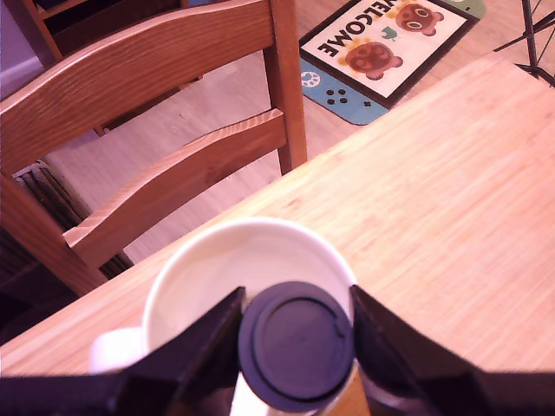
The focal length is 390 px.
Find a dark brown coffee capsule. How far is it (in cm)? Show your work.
Position in the image: (296, 347)
Opposite edges: (238, 347), (353, 347)
Apparent size = 353 - 238 = 115 px
Physical size ~ 3.2 cm
Depth = focal length * physical size / apparent size = 390 * 3.2 / 115 = 10.9 cm
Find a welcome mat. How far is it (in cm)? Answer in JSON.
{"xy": [386, 39], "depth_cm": 143.2}
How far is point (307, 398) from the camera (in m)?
0.101
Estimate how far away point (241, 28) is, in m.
0.364
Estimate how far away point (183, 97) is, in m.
1.298
